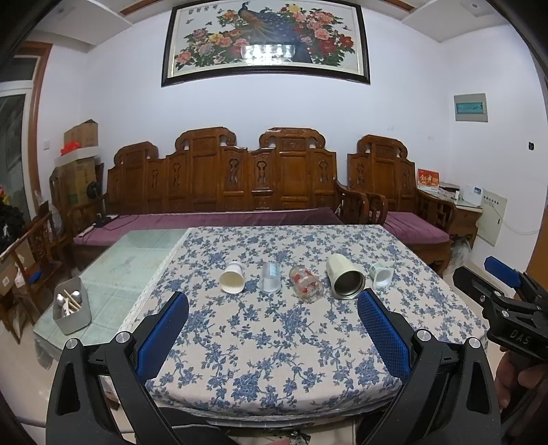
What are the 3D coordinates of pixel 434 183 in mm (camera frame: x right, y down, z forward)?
(1552, -474, 1563)

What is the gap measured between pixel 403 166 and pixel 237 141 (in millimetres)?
1465

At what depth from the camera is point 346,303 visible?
20.21 inches

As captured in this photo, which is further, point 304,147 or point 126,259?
point 304,147

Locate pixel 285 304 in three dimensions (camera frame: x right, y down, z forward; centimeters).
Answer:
(3.1, 18.5, 51.9)

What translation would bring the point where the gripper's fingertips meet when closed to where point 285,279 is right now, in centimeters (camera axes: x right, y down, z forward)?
(3.4, 10.7, 48.9)

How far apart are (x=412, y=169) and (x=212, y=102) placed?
185.3 cm

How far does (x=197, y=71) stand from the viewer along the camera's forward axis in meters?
1.30

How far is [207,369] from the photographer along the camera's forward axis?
33.2 cm

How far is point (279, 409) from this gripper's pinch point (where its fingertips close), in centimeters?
31.4

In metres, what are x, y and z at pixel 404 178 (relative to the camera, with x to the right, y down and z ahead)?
(1.180, -0.492, 1.594)

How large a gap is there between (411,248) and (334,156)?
930 millimetres

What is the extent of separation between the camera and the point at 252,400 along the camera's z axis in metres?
0.28

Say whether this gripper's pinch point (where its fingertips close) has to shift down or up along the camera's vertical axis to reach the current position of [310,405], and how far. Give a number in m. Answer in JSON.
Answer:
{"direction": "down", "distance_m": 0.273}

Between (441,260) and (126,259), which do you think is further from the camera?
(441,260)

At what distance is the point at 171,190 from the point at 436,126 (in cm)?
263.5

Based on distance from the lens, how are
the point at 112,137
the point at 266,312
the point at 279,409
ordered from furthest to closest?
1. the point at 112,137
2. the point at 266,312
3. the point at 279,409

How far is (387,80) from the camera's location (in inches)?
52.91

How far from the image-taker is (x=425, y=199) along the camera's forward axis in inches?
57.39

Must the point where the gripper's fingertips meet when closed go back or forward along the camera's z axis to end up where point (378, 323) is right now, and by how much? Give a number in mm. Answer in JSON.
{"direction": "back", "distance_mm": 44}

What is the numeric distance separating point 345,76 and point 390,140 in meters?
0.69

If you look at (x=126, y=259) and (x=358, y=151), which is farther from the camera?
(x=358, y=151)

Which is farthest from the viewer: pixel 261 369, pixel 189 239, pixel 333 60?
pixel 333 60

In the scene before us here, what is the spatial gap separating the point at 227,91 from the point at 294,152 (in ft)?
2.50

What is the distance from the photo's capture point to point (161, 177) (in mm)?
1570

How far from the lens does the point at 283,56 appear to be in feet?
4.22

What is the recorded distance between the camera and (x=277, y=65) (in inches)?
52.11
